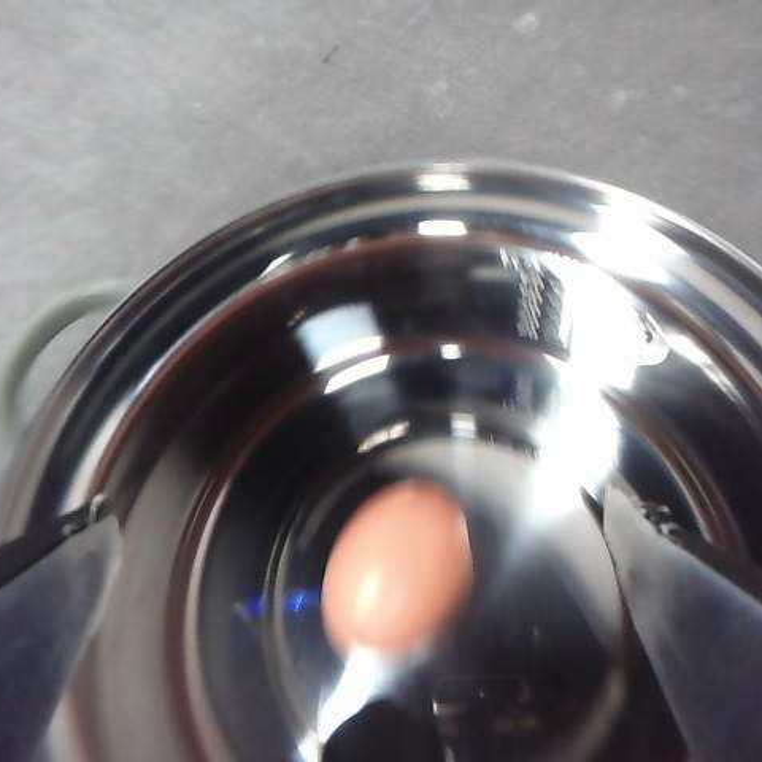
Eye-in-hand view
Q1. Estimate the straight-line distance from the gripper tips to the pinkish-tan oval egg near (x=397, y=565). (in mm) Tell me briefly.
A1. About 96 mm.

